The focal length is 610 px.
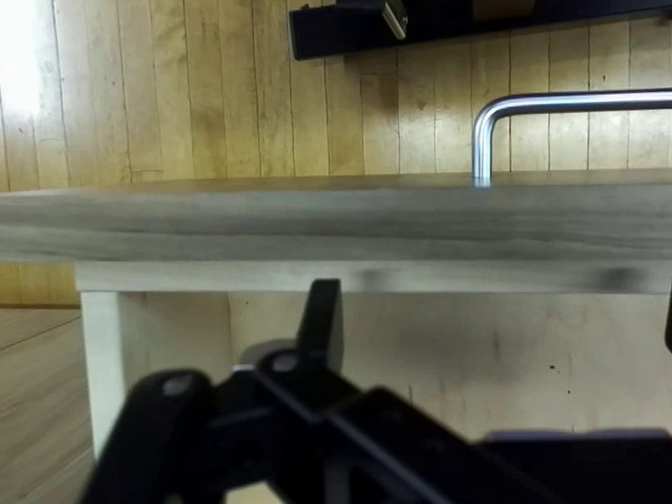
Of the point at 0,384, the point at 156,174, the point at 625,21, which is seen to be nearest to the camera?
the point at 0,384

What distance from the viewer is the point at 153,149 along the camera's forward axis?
1.055 m

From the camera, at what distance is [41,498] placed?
1.449 ft

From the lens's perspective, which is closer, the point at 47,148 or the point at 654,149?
the point at 654,149

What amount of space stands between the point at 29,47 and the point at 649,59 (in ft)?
3.338

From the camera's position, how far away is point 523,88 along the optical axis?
0.910 m

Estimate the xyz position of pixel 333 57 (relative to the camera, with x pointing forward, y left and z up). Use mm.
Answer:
(976, 4, 311)

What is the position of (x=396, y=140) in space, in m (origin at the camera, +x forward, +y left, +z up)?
(0.961, -0.096, 0.177)

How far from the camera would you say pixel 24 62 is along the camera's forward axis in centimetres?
110.4

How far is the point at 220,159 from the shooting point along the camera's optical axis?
1.026m

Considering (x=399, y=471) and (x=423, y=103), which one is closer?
(x=399, y=471)

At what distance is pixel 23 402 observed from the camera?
2.040ft

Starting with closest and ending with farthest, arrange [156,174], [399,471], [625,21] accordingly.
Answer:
1. [399,471]
2. [625,21]
3. [156,174]

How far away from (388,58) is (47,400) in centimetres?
66.5

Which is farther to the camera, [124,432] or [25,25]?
[25,25]

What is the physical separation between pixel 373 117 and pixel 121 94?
1.423 ft

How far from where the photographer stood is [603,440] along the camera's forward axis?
0.095 m

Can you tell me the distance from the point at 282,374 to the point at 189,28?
3.355 feet

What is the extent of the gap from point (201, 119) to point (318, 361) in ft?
3.174

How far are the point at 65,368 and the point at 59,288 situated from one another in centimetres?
43.3

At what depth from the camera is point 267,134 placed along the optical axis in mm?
1006

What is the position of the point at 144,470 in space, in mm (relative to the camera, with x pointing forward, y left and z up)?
(92, 27, -32)

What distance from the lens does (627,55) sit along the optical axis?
872mm
